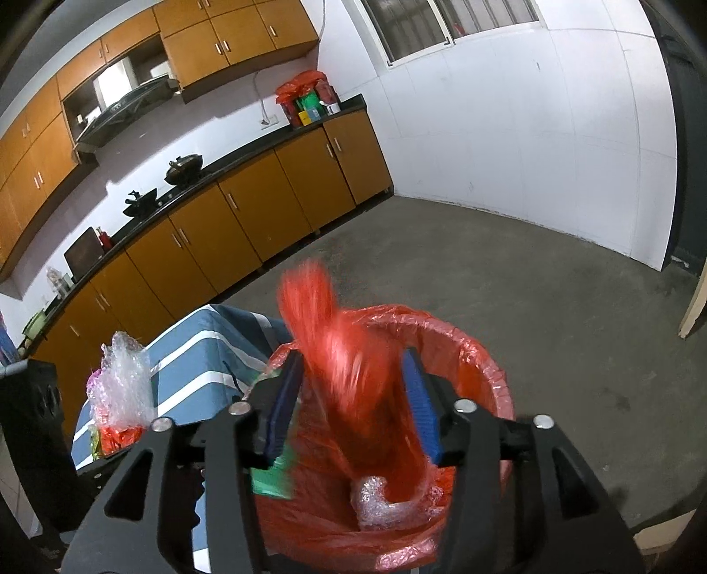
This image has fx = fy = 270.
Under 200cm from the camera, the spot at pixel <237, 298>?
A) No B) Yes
B) Yes
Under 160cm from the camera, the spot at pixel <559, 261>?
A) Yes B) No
A) Yes
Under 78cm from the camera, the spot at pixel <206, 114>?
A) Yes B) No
B) No
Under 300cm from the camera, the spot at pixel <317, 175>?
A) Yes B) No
A) Yes
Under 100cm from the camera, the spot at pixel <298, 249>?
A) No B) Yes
A) No
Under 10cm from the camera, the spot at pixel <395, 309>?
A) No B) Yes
A) No
